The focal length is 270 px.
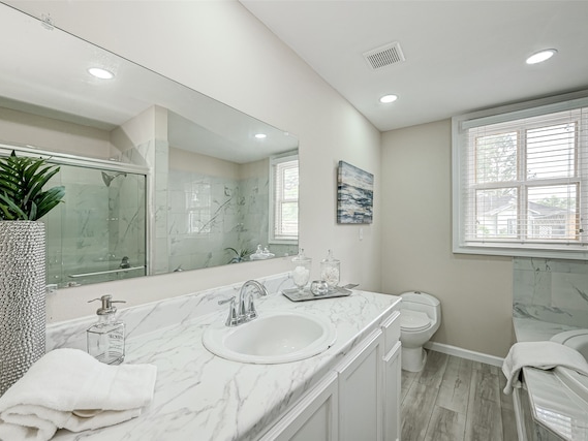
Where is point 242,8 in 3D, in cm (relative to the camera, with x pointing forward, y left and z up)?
(137, 26, 107)

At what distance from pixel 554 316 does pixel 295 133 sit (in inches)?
102

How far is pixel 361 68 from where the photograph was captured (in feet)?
6.20

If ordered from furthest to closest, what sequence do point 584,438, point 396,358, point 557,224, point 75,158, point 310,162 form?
point 557,224
point 310,162
point 396,358
point 584,438
point 75,158

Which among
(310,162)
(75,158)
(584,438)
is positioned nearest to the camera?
(75,158)

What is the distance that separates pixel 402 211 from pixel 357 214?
32.9 inches

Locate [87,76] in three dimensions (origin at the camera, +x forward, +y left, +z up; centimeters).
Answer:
(85, 65, 45)

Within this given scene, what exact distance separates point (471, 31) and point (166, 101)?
1680mm

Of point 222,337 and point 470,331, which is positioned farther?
point 470,331

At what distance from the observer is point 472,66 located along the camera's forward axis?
186 centimetres

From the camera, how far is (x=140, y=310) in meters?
0.94

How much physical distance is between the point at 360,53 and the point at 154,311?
1.83 meters

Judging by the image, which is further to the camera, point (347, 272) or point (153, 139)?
point (347, 272)

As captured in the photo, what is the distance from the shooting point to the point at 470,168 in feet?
8.55

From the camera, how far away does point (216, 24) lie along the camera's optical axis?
4.05 ft

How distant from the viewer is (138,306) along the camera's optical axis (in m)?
0.95

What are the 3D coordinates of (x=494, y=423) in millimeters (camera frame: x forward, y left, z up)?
(1756, -1307, -1328)

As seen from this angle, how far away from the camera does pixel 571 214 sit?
2168 millimetres

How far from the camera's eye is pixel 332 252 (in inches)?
77.8

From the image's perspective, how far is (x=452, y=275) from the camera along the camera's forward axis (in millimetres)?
2683

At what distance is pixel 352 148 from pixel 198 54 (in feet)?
5.15

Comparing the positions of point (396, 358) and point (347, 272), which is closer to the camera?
point (396, 358)

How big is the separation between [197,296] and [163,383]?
0.45m
